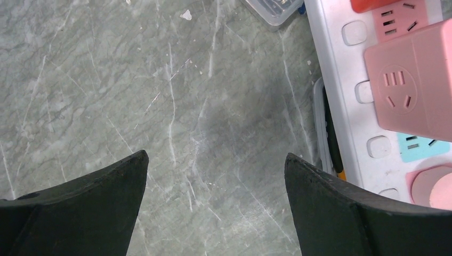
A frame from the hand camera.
Determine if the end effector, advanced 12 mm along its pointing direction, would still be short of the pink plug located at (409, 61).
Yes.
Compute the distance from the fingertips to the white power strip. [mm] Just the number.
121
whats the distance to the blue cube socket from the gripper fingers
[mm] Just the number.
149
